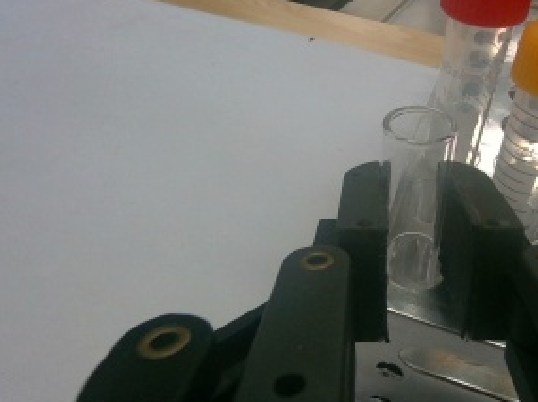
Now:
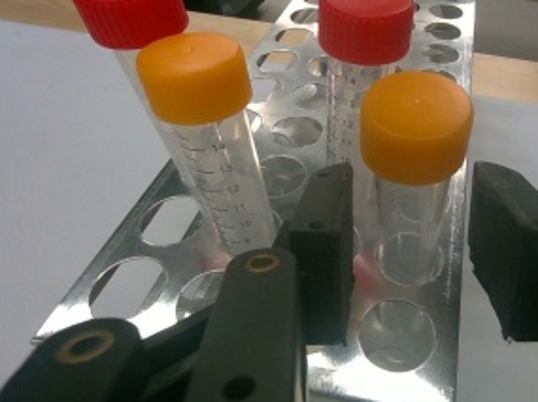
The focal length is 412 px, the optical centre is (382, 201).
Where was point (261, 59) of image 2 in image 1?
hidden
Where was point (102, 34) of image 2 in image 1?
[462, 9]
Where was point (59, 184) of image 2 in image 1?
[227, 155]
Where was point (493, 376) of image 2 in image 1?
out of view
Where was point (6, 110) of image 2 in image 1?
[174, 83]
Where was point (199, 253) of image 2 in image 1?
hidden
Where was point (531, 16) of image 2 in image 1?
out of view
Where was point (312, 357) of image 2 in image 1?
out of view
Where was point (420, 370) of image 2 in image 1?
out of view
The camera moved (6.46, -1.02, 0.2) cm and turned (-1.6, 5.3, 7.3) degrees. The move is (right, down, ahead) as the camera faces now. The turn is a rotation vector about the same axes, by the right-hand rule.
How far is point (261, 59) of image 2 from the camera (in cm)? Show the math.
Match in image 1: hidden, so can't triangulate
Depth ≈ 18.8 cm
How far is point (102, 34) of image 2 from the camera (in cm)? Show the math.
Match in image 1: (462, 9)
Lens distortion: small
Without the rotation = (462, 9) rotated by (1.6, -5.3, -7.3) degrees = (398, -9)
Disparity in x = 398 - 102 = 296 px
Pixels from centre = 398 - 382 = 16 px
Depth = (focal length * move right - pixels from centre * move ahead) / disparity = (412 * 6.46 - 16 * 0.2) / 296 = (2661.52 - 3.2) / 296 = 2658.32 / 296 = 9.0 cm
